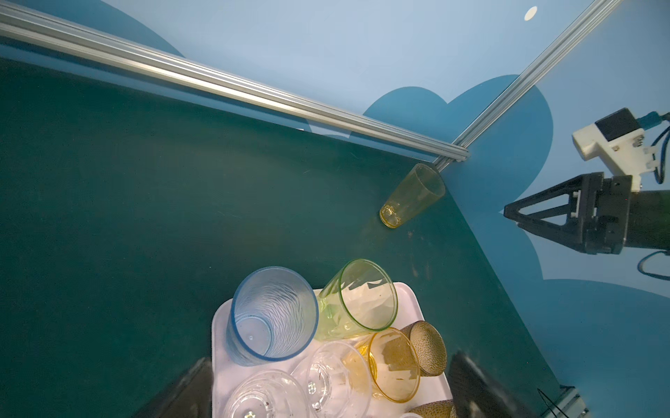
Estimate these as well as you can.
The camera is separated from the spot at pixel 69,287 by 0.262 m.
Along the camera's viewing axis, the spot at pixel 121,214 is 0.320 m out.
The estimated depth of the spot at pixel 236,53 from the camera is 0.432 m.
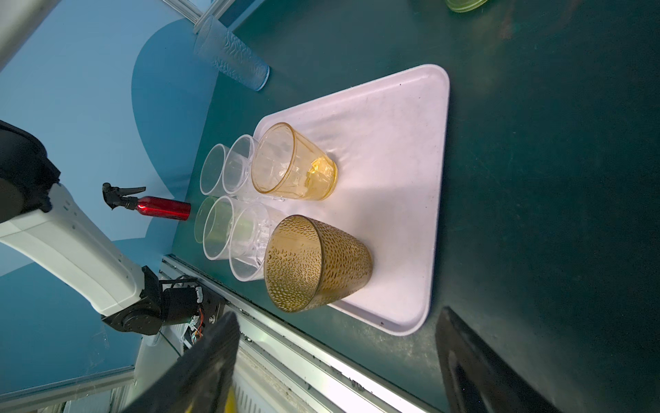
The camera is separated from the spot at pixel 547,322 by 0.166 m.
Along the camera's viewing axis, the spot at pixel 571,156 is 0.178 m out.
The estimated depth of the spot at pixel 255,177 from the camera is 0.293 m.
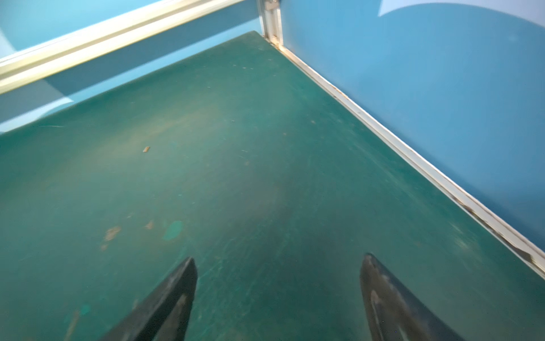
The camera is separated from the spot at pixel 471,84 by 0.163 m.
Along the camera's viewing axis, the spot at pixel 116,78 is 0.357 m out.
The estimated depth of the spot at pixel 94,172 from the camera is 0.251 m.
